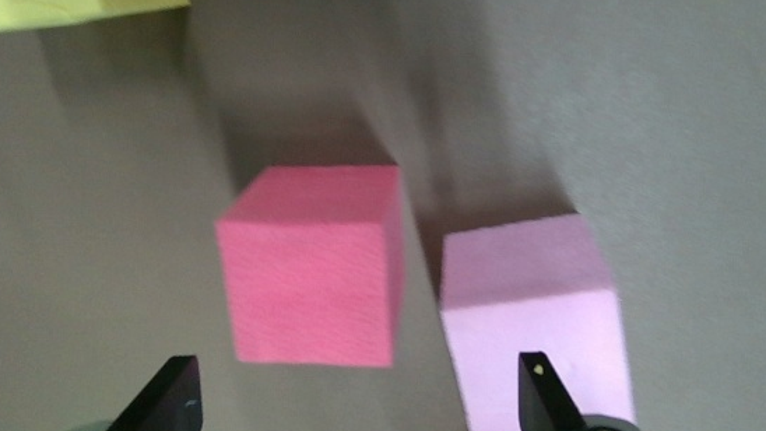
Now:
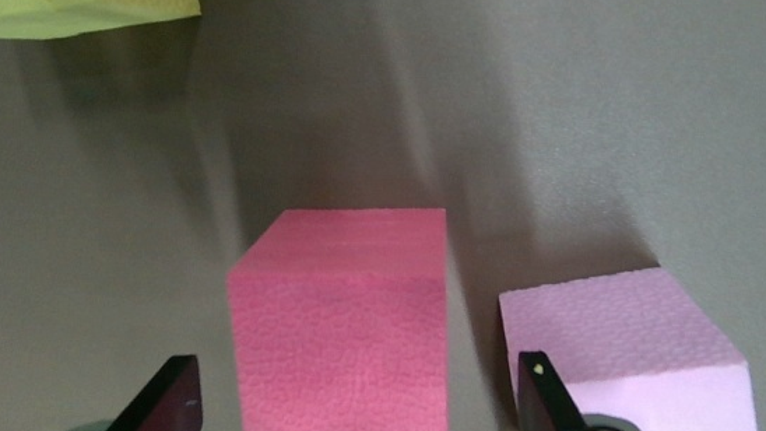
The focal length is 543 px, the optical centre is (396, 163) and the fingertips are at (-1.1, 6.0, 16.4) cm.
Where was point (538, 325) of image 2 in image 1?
[471, 260]
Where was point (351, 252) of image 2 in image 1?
[315, 204]
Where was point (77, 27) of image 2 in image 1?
[86, 19]
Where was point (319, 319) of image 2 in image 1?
[290, 256]
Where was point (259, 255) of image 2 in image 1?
[243, 205]
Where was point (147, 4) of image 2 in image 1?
[142, 3]
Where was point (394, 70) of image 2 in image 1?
[355, 51]
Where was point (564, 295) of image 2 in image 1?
[495, 237]
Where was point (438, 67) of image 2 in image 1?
[391, 49]
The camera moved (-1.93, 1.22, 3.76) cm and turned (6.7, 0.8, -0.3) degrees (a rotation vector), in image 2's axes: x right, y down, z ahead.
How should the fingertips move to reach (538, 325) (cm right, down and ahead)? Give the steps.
In image 1: (471, 260)
Lens distortion: small
Without the rotation = (471, 260) rotated by (-6.7, -0.8, 0.3) degrees = (465, 327)
Disparity in x = 465 - 538 = -73 px
Pixels from centre = 465 - 396 = 69 px
Depth = (focal length * move right - pixels from centre * move ahead) / disparity = (543 * (-1.93) - 69 * 3.76) / (-73) = (-1047.99 - 259.44) / (-73) = -1307.43 / (-73) = 17.9 cm
Right of the camera = (x - centre x) * depth / focal length = (538 - 396) * 17.9 / 543 = 4.7 cm
Down from the camera = (y - centre y) * depth / focal length = (325 - 163) * 17.9 / 543 = 5.3 cm
From the fingertips = (right, down, depth) - fingertips = (4.7, 5.3, 17.9) - (-1.1, 6.0, 16.4) = (5.8, -0.7, 1.5) cm
Between the fingers? no
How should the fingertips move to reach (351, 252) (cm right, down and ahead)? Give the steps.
In image 1: (315, 204)
Lens distortion: small
Without the rotation = (315, 204) rotated by (-6.7, -0.8, 0.3) degrees = (305, 268)
Disparity in x = 305 - 351 = -46 px
Pixels from centre = 305 - 396 = -91 px
Depth = (focal length * move right - pixels from centre * move ahead) / disparity = (543 * (-1.93) - (-91) * 3.76) / (-46) = (-1047.99 - (-342.16)) / (-46) = -705.83 / (-46) = 15.3 cm
Right of the camera = (x - centre x) * depth / focal length = (351 - 396) * 15.3 / 543 = -1.3 cm
Down from the camera = (y - centre y) * depth / focal length = (252 - 163) * 15.3 / 543 = 2.5 cm
From the fingertips = (right, down, depth) - fingertips = (-1.3, 2.5, 15.3) - (-1.1, 6.0, 16.4) = (-0.2, -3.5, -1.1) cm
Between the fingers? no
